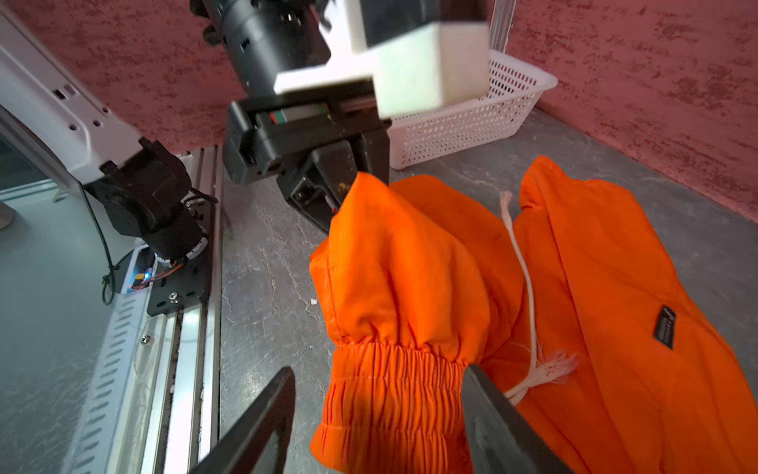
> Compute the distance along the gripper's forward axis from the finger tips to the white basket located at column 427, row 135. (in inches)
15.9 inches or so.
> To center the gripper on the white drawstring, go left or right?
The white drawstring? right.
> how much do we shift the wrist sideways to center the fingers on the black label
(in inches)
Looks like 10.7 inches right.
